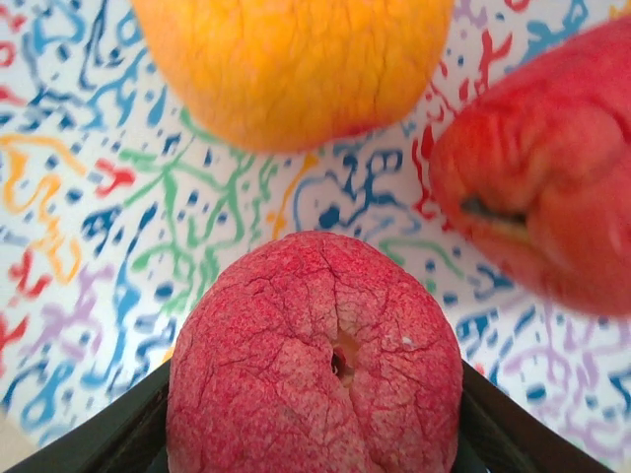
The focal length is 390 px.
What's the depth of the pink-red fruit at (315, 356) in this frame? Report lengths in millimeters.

About 69 millimeters.

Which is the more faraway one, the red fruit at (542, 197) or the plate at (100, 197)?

I think the plate.

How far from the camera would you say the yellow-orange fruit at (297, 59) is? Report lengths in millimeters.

The camera is 62 millimeters from the yellow-orange fruit at (297, 59).

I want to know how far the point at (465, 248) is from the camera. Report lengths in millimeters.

Somewhere near 118 millimeters.

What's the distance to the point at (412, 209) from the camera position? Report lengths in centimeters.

Looks like 11.8 centimeters.

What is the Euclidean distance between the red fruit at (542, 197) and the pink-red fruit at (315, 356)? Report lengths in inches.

That's roughly 1.9 inches.

